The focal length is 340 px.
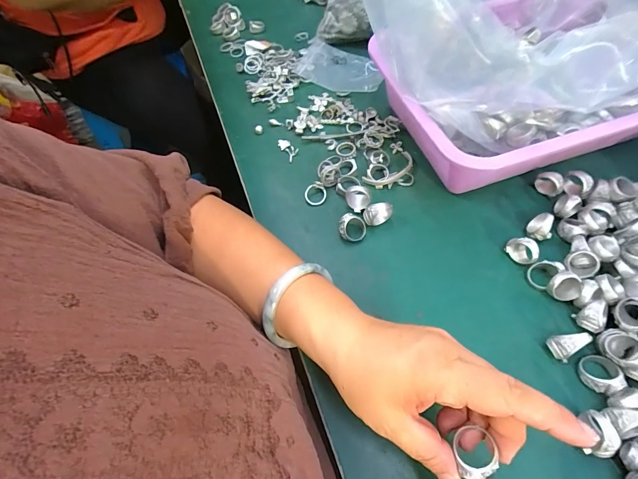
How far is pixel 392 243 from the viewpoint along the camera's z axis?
1.093 feet

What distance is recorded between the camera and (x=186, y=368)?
159 mm

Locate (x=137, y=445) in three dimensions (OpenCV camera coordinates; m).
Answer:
(-0.071, 0.081, 0.133)

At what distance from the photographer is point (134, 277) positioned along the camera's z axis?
0.574 ft

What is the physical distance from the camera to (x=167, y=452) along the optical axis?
0.139m

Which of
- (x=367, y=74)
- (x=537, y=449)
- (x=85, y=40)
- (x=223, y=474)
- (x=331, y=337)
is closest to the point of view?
(x=223, y=474)

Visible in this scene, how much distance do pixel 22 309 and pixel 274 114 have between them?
355 millimetres

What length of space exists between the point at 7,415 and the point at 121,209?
12.7cm

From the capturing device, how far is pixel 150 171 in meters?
0.266

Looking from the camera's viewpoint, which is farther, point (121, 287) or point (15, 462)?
point (121, 287)

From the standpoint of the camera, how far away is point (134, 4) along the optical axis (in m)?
0.715

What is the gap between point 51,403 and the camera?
0.124m

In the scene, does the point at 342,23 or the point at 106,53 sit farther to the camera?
the point at 106,53

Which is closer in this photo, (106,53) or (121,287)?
(121,287)

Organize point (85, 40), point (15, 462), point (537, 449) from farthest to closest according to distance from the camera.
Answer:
point (85, 40) > point (537, 449) > point (15, 462)

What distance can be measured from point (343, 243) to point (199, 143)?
0.643 meters

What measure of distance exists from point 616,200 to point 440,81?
0.206 m

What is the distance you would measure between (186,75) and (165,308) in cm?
89.3

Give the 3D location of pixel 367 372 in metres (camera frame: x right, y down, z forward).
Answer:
(0.028, 0.077, 0.198)

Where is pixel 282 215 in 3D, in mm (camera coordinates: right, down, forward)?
(-39, -25, 358)

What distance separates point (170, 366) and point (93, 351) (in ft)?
0.104

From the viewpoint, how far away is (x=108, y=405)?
133 mm

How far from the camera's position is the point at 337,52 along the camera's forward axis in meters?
0.476
